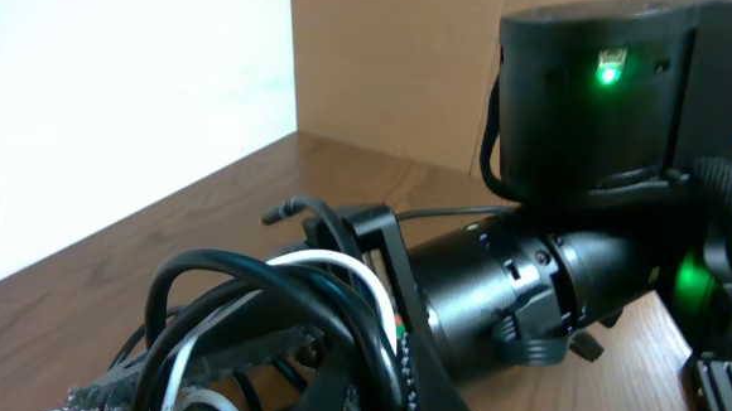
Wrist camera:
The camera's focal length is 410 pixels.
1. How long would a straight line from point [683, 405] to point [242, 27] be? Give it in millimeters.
807 millimeters
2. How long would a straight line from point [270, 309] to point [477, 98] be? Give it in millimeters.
707 millimeters
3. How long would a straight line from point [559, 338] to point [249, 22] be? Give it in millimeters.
752 millimeters
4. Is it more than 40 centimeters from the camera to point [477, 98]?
Yes
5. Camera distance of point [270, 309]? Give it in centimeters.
11.6 centimeters
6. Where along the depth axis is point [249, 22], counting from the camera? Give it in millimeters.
733 millimeters
